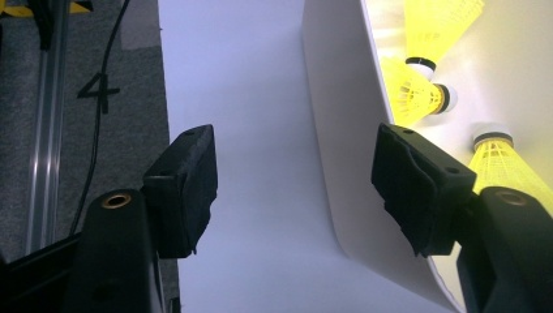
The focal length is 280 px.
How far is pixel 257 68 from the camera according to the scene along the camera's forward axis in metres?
0.271

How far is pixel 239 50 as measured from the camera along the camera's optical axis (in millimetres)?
275

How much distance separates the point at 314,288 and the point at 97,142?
907 mm

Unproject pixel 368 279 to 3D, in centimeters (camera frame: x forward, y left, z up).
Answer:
(23.0, -7.5, -10.0)

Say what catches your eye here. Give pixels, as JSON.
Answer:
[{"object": "bin", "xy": [335, 137]}]

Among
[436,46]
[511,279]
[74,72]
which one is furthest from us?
[74,72]

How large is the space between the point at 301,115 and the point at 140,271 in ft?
0.731

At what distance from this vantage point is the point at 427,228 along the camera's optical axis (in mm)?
79

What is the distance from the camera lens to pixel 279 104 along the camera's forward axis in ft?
0.863

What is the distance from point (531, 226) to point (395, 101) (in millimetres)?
184

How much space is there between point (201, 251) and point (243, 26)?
0.703ft

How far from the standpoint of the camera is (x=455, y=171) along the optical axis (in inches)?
2.96

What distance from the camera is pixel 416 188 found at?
0.272ft

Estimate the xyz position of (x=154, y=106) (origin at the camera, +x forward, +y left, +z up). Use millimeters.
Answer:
(929, 401, 166)

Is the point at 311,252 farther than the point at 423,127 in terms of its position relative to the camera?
No

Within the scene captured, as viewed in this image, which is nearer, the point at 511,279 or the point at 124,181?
the point at 511,279

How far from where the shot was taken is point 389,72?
227 mm

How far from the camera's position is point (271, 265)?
229 millimetres
